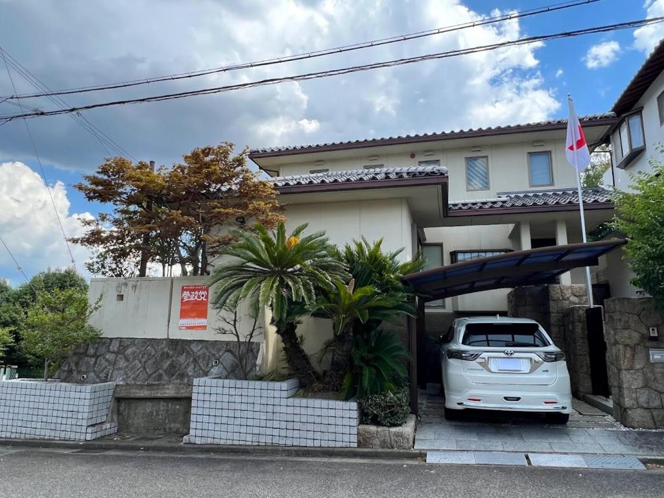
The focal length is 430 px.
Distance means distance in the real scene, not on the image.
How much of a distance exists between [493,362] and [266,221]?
14.8ft

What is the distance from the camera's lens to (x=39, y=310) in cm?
782

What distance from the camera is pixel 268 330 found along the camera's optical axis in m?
7.96

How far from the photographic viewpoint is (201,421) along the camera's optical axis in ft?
21.0

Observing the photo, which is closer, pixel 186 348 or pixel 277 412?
pixel 277 412

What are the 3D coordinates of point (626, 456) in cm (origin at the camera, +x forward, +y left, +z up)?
(509, -349, -246)

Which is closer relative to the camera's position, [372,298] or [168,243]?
[372,298]

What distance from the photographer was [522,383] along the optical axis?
575cm

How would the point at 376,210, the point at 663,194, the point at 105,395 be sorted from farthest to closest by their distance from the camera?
1. the point at 376,210
2. the point at 105,395
3. the point at 663,194

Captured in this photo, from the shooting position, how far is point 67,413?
699cm

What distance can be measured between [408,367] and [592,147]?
1167cm

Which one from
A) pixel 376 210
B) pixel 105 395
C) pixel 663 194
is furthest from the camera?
pixel 376 210

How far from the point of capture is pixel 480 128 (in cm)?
1297

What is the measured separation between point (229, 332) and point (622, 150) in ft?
48.2

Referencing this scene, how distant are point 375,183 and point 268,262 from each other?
10.7 feet

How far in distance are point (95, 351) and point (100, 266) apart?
17.4 ft

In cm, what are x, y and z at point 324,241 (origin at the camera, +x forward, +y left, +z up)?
(670, 12, 12)

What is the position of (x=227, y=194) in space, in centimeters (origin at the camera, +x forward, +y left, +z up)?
(805, 195, 103)

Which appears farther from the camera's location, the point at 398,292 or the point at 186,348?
the point at 186,348

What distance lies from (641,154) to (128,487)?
16.3 metres

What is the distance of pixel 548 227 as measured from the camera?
1164 cm

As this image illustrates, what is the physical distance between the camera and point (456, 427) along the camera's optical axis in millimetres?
6445

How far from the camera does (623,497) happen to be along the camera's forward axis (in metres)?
4.06
